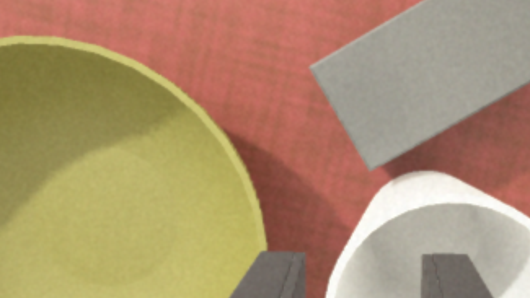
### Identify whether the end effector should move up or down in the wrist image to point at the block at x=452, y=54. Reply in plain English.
To point right at the block at x=452, y=54, the image-frame shift for the gripper is up.

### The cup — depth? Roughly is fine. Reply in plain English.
The cup lies at roughly 31 centimetres from the camera.

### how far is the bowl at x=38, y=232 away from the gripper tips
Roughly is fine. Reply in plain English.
Straight-line range from the fingertips to the bowl at x=38, y=232: 24 centimetres.

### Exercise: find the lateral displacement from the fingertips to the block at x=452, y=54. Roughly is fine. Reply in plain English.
The arm's lateral step to align the jaws with the block at x=452, y=54 is 4 centimetres right.

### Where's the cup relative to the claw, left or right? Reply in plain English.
To bring the tool in line with the cup, nudge it right.

